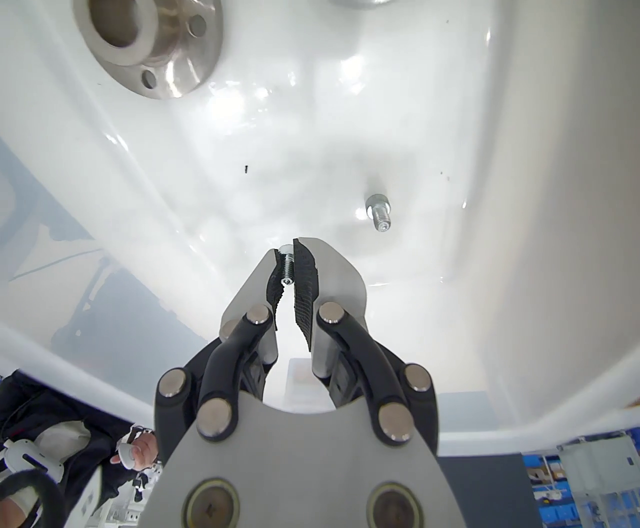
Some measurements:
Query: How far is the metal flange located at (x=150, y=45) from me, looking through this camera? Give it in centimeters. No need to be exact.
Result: 7 centimeters
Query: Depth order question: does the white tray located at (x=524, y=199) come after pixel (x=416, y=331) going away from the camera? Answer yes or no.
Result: no
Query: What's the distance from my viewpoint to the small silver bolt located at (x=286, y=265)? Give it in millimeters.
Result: 125 millimeters
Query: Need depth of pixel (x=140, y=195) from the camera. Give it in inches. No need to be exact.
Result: 6 inches
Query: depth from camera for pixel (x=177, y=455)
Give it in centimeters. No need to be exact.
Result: 5 centimeters
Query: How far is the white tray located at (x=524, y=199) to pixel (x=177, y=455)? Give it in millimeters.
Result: 176 millimeters
